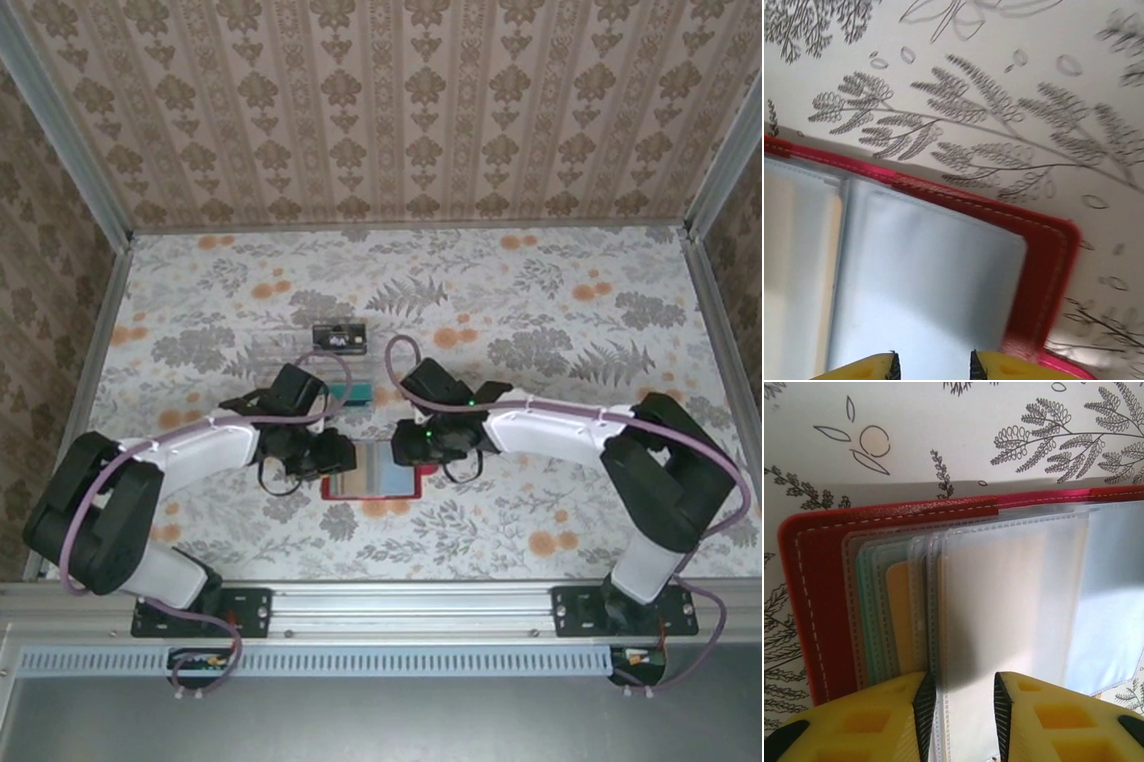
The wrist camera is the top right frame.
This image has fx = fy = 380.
Need to align with the light-blue sleeve at (929, 284): what's my horizontal and vertical correction? Use a full sentence. Answer: Relative to where the gripper currently aims, the light-blue sleeve at (929, 284) lies 0.2cm to the left and 0.6cm up.
How far does the TCP still need to travel forward to reach the level of the light-blue sleeve at (929, 284)? Use a full sentence. Answer: Ignoring sideways offset, the light-blue sleeve at (929, 284) is ahead of the fingertips along the tool axis by 2.8cm.
